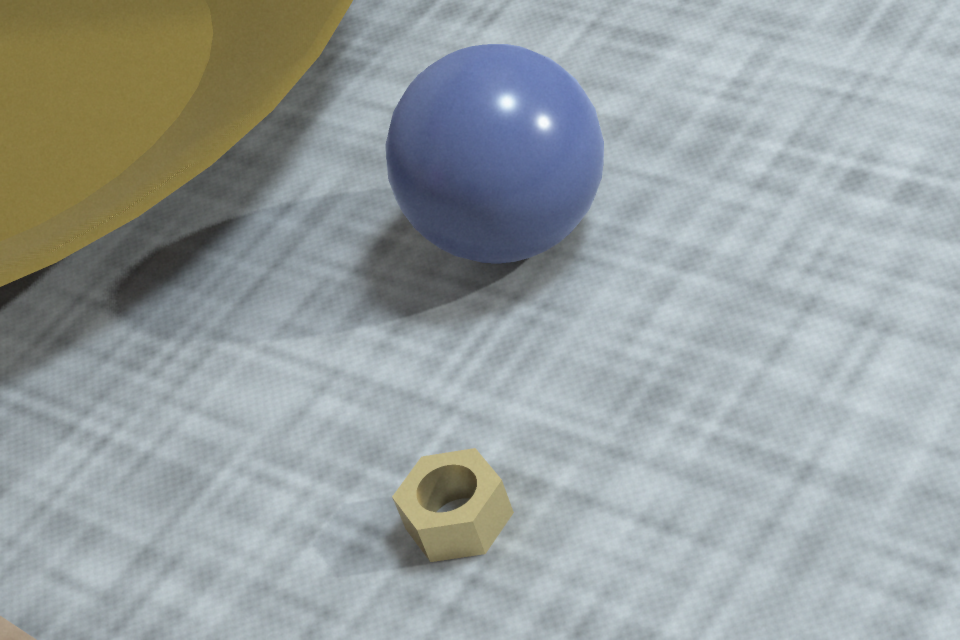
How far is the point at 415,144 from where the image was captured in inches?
14.51

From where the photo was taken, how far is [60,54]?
0.475 m

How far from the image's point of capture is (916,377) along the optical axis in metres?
0.344

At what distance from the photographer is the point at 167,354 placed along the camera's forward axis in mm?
397

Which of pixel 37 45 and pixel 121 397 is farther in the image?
pixel 37 45

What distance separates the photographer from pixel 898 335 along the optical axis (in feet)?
1.156

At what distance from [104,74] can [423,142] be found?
12.4 cm

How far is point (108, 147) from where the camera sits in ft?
1.456

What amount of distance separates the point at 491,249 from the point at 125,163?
10.2 cm

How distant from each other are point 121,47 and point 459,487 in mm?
170

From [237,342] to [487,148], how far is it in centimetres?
6.6

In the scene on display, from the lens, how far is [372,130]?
0.431 meters

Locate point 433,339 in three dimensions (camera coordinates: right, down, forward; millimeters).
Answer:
(-8, 4, 381)

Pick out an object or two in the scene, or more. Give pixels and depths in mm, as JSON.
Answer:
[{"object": "nut", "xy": [448, 486], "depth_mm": 348}]

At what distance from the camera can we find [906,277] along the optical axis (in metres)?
0.362

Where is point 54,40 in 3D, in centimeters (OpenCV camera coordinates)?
(-9.7, -6.4, 48.0)

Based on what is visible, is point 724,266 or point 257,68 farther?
point 257,68

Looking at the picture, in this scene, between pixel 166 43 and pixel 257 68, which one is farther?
pixel 166 43
